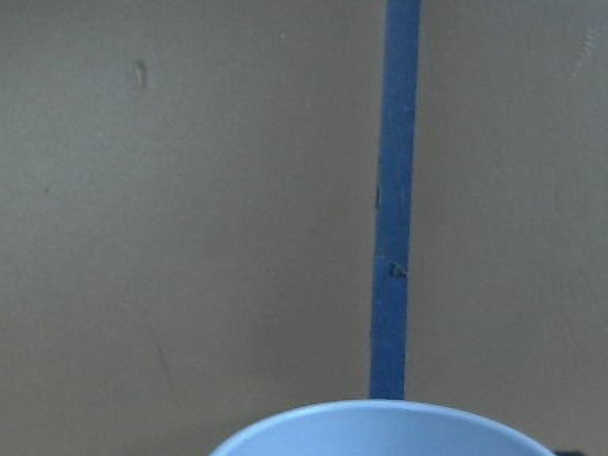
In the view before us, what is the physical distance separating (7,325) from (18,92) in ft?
0.211

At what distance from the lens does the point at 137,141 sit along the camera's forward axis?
18.1 cm

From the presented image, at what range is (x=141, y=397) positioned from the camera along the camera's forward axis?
0.574 ft

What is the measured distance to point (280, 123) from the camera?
0.183m

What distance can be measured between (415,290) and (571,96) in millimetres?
75

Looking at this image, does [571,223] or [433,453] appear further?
[571,223]

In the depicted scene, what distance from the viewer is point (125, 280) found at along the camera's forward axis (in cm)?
17.8

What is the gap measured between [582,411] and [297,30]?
0.453ft

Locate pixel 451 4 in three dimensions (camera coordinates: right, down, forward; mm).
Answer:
(44, -66, 188)

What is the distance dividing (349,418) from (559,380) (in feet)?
0.208

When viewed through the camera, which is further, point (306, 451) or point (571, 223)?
point (571, 223)

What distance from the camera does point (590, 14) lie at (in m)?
0.190

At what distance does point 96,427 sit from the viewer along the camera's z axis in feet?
0.570

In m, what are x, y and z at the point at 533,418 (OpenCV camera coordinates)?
(0.066, 0.055, 0.179)

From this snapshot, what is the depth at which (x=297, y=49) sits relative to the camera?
0.185m

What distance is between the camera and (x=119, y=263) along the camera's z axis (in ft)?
0.583

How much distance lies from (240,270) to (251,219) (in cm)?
1.5

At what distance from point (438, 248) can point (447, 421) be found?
4.8 cm

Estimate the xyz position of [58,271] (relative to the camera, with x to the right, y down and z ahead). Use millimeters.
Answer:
(-67, 12, 177)

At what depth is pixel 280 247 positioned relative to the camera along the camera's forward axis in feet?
0.591
